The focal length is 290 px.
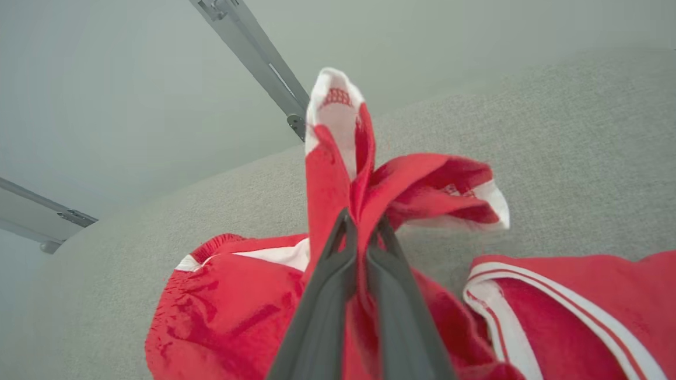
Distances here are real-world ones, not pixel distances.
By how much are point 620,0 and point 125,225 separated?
2.848 feet

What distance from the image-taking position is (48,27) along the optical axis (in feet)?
1.769

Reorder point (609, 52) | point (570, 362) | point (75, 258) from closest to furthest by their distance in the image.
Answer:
1. point (570, 362)
2. point (609, 52)
3. point (75, 258)

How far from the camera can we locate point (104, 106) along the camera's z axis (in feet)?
2.283

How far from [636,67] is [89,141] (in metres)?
1.101

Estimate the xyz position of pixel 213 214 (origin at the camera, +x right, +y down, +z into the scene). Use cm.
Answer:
(-15.1, 3.0, 36.2)

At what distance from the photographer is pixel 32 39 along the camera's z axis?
1.839ft

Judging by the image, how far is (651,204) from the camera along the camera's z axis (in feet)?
0.572

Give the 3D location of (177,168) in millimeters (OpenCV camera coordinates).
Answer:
(-477, -64, 884)

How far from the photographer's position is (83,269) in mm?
433

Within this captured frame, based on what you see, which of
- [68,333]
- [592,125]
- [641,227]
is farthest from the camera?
[68,333]

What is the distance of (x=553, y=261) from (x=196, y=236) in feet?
1.146

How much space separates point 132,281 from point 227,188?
15.8 centimetres

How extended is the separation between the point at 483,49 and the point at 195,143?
715 mm

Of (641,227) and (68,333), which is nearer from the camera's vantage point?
(641,227)

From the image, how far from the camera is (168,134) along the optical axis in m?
0.762

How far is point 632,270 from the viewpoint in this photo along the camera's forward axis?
0.471 ft

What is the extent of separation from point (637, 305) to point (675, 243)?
67mm

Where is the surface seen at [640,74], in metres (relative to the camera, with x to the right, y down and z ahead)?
(0.270, -0.103, 0.235)

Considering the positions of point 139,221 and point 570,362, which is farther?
point 139,221

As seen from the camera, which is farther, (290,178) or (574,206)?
(290,178)

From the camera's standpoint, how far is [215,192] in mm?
391

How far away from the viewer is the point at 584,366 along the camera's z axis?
0.131 metres
